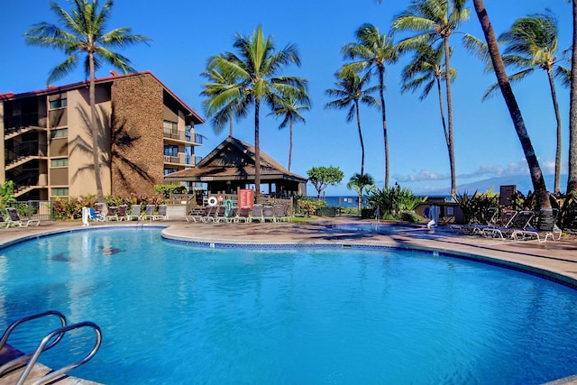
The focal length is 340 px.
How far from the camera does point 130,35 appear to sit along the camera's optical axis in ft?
77.4

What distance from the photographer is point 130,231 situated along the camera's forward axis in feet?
55.5

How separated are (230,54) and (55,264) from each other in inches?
641

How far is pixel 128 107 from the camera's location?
27547 millimetres

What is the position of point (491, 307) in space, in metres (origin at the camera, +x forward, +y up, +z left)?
(6.07, -2.06, -3.63)

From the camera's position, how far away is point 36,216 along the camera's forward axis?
21.4 metres

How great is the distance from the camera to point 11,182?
2305cm

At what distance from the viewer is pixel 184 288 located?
24.0 ft

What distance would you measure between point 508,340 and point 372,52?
24973 millimetres

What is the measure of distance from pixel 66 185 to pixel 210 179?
13.3 meters

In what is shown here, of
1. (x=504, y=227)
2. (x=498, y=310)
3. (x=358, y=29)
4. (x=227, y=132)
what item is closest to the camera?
(x=498, y=310)

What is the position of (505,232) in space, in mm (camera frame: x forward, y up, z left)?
(11766, -1373, -7506)

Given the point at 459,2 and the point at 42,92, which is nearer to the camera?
the point at 459,2

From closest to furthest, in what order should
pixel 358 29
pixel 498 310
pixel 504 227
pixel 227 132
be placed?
pixel 498 310
pixel 504 227
pixel 358 29
pixel 227 132

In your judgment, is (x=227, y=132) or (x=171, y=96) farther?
(x=227, y=132)

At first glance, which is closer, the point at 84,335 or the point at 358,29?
the point at 84,335

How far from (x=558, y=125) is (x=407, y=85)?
10731 millimetres

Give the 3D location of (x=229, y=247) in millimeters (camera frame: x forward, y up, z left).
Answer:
(11391, -1843, 1979)

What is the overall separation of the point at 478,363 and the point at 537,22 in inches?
974

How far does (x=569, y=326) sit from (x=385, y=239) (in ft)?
21.3

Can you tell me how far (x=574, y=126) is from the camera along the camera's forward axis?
12.5m

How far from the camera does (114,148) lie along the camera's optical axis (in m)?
27.8

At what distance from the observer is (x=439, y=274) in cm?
826
